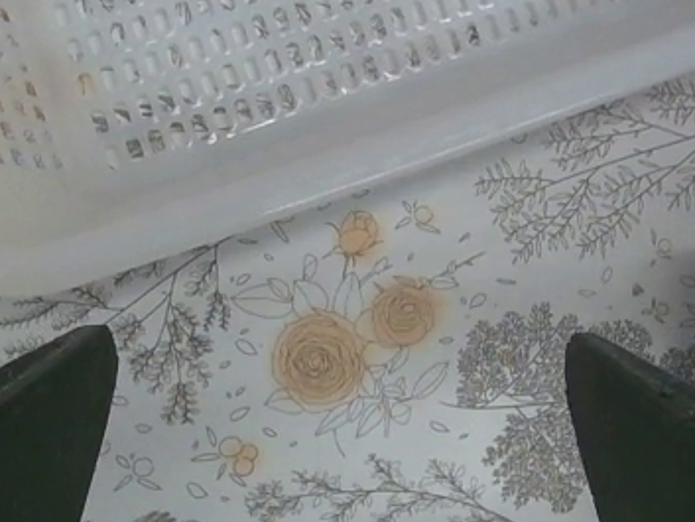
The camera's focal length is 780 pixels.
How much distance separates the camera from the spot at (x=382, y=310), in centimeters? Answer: about 33.2 centimeters
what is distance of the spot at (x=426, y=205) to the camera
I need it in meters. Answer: about 0.335 meters
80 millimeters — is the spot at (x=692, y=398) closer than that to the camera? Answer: no
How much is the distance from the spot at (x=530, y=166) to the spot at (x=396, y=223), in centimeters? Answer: about 6.5 centimeters
